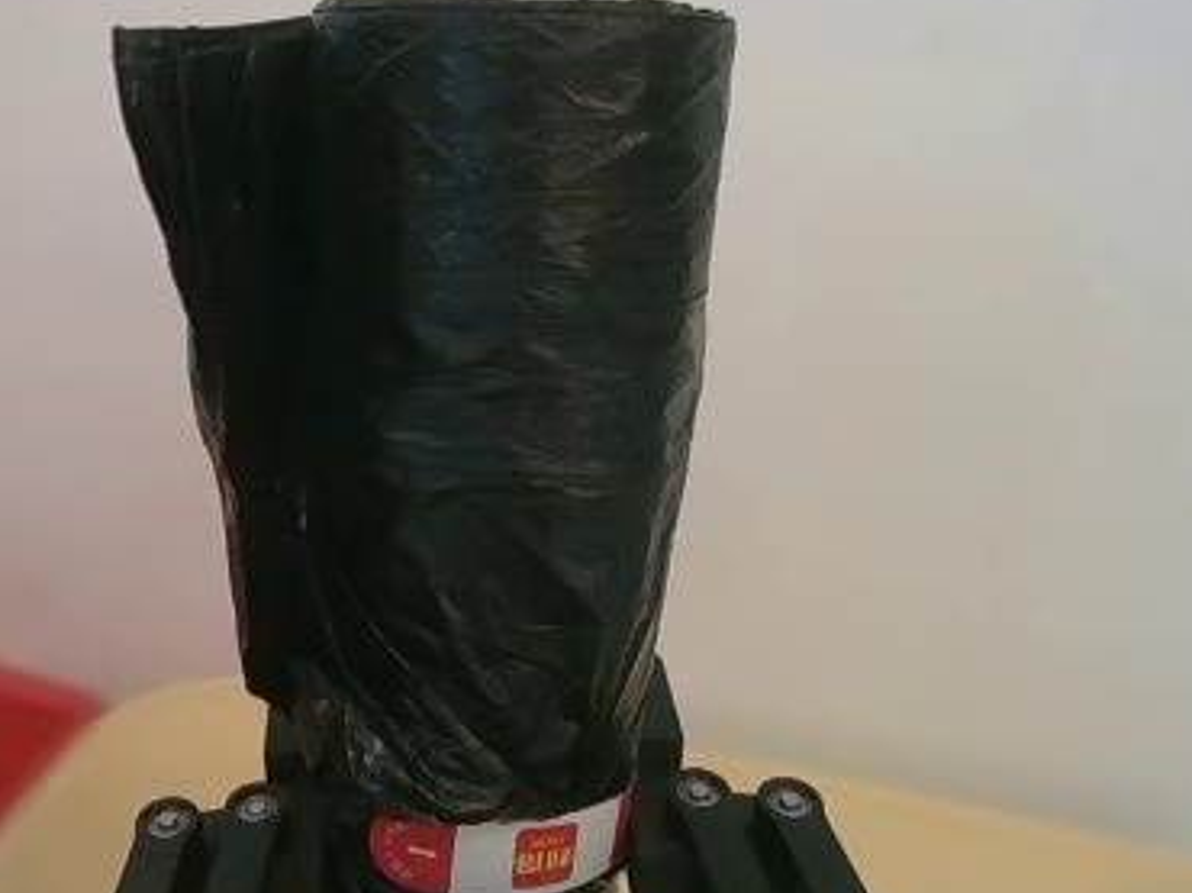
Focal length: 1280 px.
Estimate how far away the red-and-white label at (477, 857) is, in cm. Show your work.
Actual size ~ 2.7 cm
Endpoints: (376, 867), (623, 843)
Apparent size = sqrt((623 - 376)**2 + (867 - 843)**2) = 248 px
Distance from the camera = focal length * actual size / apparent size = 1280 * 2.7 / 248 = 13.9 cm
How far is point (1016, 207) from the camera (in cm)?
36.2
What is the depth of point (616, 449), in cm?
11.4
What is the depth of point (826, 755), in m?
0.42
